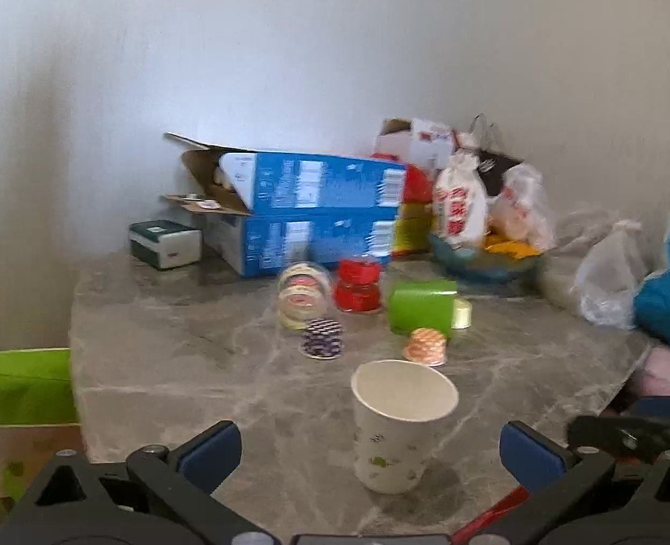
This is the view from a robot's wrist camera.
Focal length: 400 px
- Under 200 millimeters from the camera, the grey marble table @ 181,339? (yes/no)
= No
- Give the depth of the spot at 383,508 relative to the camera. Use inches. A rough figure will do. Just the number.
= 9
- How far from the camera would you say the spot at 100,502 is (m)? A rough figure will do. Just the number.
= 0.06
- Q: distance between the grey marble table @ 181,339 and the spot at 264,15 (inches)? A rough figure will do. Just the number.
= 28
